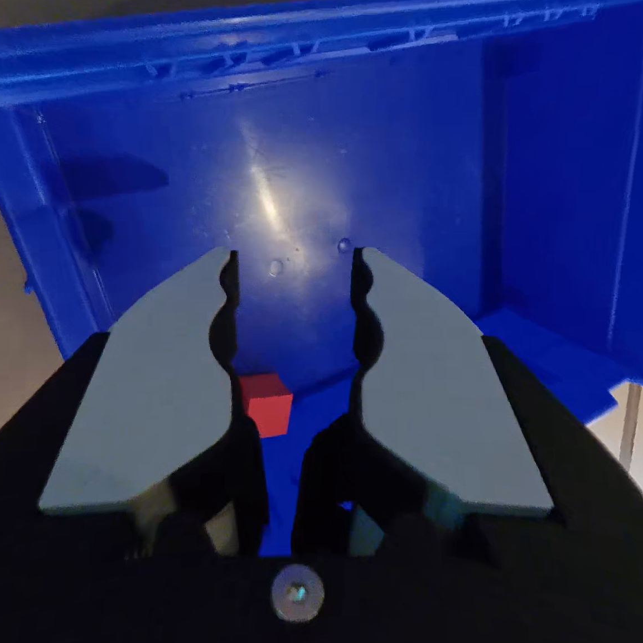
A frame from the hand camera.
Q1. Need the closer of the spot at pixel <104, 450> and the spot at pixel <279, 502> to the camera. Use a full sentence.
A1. In the depth comparison of the spot at pixel <104, 450> and the spot at pixel <279, 502>, the closer one is the spot at pixel <104, 450>.

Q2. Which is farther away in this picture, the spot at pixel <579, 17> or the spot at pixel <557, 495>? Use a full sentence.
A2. As for the spot at pixel <579, 17> and the spot at pixel <557, 495>, the farther away is the spot at pixel <579, 17>.

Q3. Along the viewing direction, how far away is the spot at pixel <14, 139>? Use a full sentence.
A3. The image puts the spot at pixel <14, 139> at a depth of 13.2 cm.

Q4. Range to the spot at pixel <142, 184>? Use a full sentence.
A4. The scene depth at the spot at pixel <142, 184> is 19.7 cm.

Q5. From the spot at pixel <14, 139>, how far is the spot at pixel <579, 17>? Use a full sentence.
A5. distance from the spot at pixel <14, 139> to the spot at pixel <579, 17> is roughly 24.6 cm

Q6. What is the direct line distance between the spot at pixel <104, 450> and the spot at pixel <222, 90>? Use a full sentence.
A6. Going straight from the spot at pixel <104, 450> to the spot at pixel <222, 90> covers 18.0 cm.

